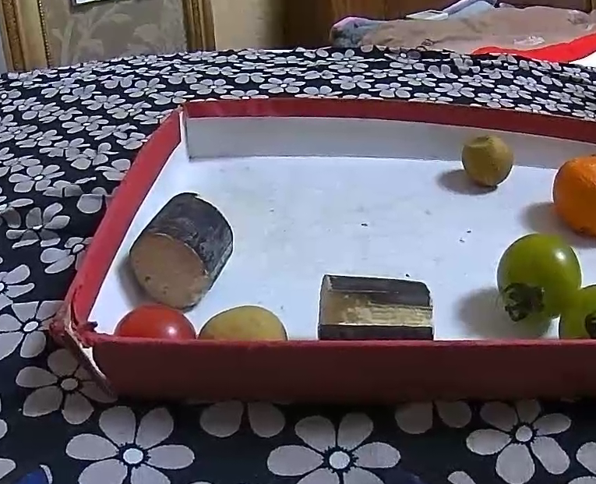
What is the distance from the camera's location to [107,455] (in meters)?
0.161

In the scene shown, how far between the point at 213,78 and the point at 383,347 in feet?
1.368

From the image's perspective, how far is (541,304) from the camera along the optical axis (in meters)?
0.204

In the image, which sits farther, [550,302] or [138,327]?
[550,302]

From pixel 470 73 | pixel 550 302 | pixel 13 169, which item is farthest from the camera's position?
pixel 470 73

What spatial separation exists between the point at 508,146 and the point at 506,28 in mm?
1186

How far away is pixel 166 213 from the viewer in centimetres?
22.0

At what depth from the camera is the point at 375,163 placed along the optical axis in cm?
33.3

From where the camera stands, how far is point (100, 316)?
7.62 inches

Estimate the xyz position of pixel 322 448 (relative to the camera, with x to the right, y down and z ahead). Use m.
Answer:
(0.008, 0.062, 0.169)

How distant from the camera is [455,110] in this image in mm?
327

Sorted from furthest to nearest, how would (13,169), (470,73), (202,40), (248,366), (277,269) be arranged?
(202,40)
(470,73)
(13,169)
(277,269)
(248,366)

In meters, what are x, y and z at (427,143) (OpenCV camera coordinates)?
(0.076, -0.059, 0.333)

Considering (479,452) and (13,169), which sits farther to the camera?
(13,169)

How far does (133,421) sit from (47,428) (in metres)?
0.029

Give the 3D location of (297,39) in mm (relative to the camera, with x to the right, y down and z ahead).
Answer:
(8, -459, 1265)

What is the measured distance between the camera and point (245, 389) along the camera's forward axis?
0.176m

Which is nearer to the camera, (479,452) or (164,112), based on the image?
(479,452)

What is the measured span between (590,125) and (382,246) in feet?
0.578

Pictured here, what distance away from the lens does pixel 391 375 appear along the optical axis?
170 millimetres

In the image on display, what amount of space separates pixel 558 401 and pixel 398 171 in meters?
0.171

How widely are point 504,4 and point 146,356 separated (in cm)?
185.1

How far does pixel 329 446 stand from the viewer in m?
0.170
